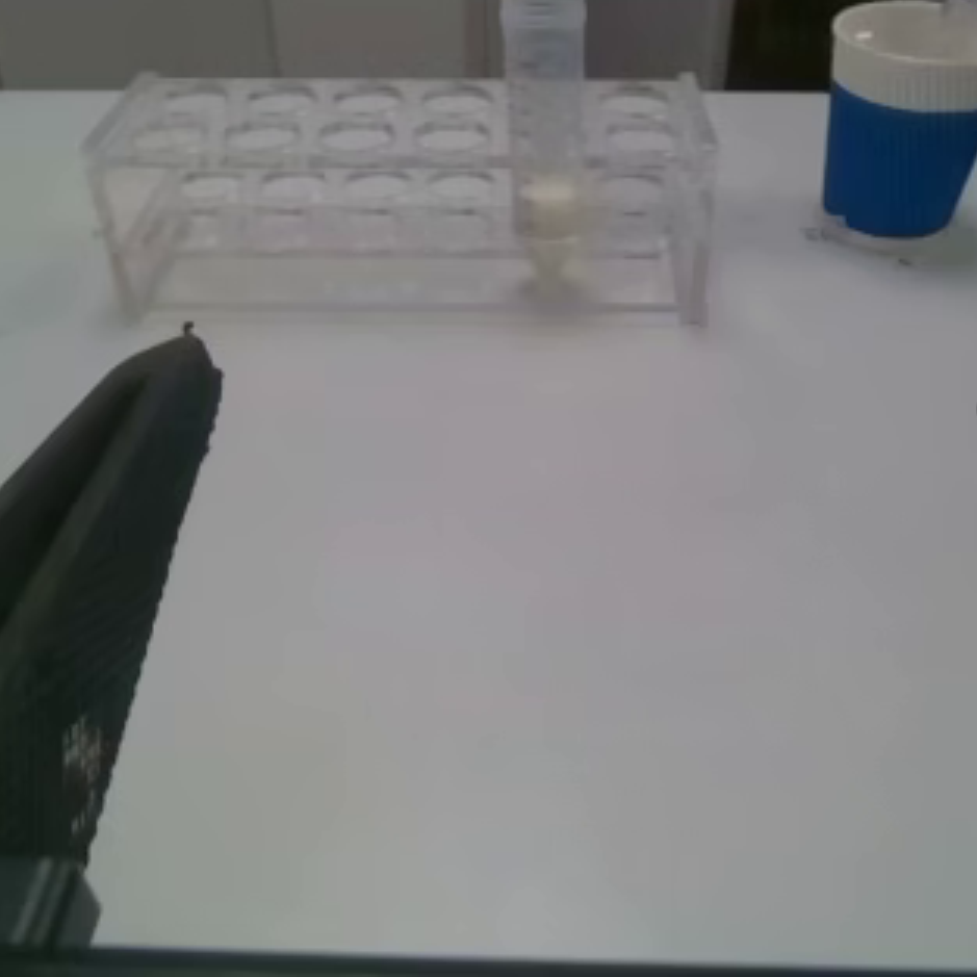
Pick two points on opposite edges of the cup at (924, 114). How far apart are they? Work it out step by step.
Physical span: about 10.3 cm
Endpoints: (915, 240), (932, 4)
Apparent span = sqrt((932 - 915)^2 + (240 - 4)^2) = 237 px
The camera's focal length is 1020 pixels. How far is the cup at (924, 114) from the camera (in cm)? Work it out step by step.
Distance from the camera = focal length * physical span / apparent span = 1020 * 10.3 / 237 = 44.3 cm
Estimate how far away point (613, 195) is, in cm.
39.4
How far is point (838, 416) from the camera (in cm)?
36.7
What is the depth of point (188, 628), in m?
0.294
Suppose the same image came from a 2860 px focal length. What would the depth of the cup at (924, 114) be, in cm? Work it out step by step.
Distance from the camera = focal length * physical span / apparent span = 2860 * 10.3 / 237 = 124.3 cm
